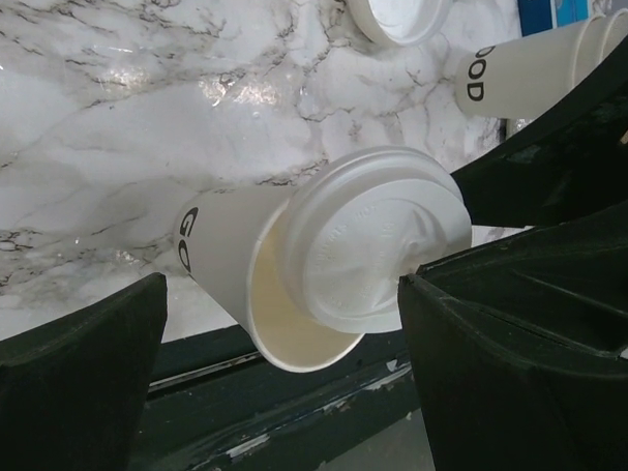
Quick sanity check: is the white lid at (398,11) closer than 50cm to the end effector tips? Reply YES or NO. YES
